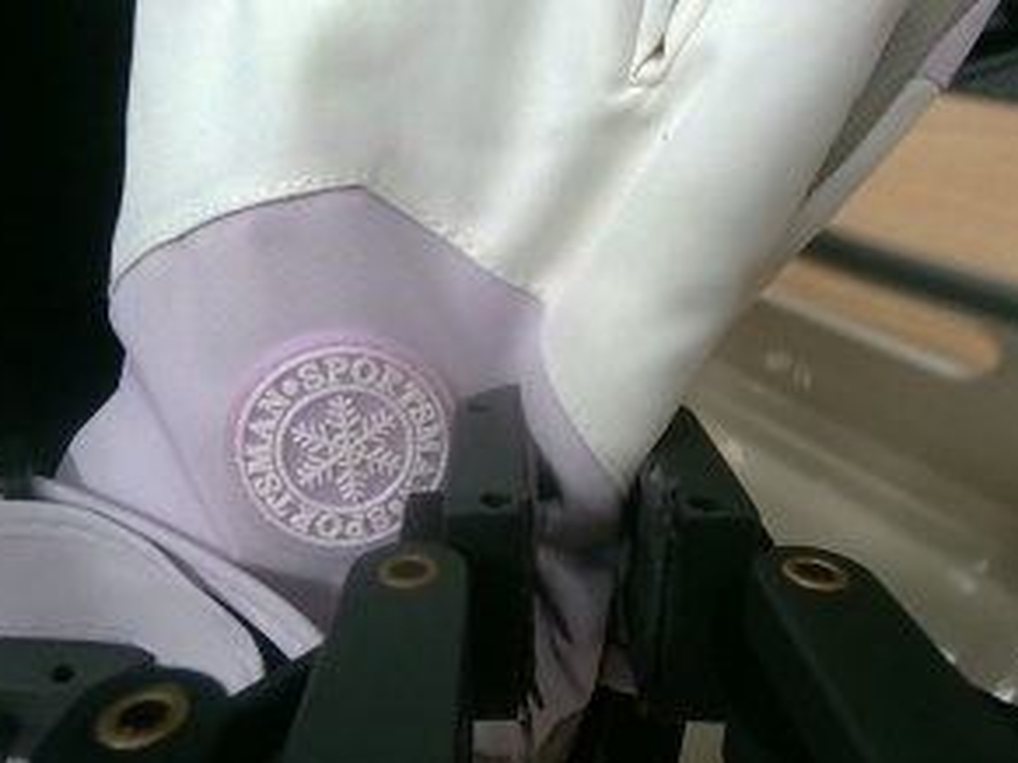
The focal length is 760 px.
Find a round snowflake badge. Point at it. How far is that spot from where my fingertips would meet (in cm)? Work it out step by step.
Where the fingertips would meet: pixel (552, 463), depth: about 11.2 cm
Round snowflake badge: pixel (341, 449), depth: about 10.2 cm
Ahead = object depth - fingertip depth = 10.2 - 11.2 = -1.0 cm
Right of the fingertips: about -2.9 cm
Down from the fingertips: about -0.2 cm
Distance = sqrt(ahead^2 + right^2 + down^2) = sqrt((-1.0)^2 + (-2.9)^2 + (-0.2)^2) = 3.1 cm
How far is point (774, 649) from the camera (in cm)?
6.6
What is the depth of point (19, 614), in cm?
9.7
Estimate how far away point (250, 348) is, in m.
0.095
